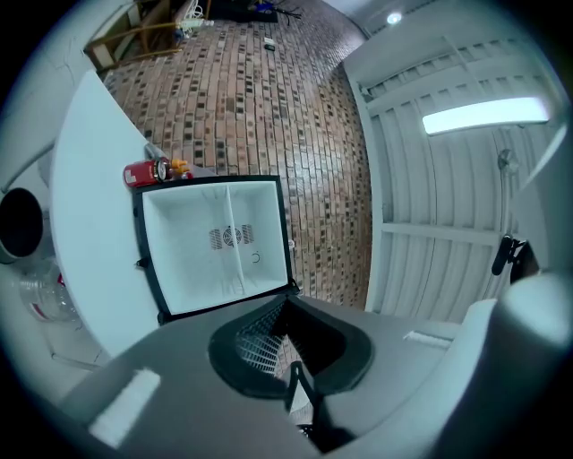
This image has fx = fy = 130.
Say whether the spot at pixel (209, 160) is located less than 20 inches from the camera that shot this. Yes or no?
No
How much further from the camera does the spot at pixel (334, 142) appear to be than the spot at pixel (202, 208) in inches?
Roughly 20.0 inches
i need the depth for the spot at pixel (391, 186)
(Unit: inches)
Roughly 61.0 inches
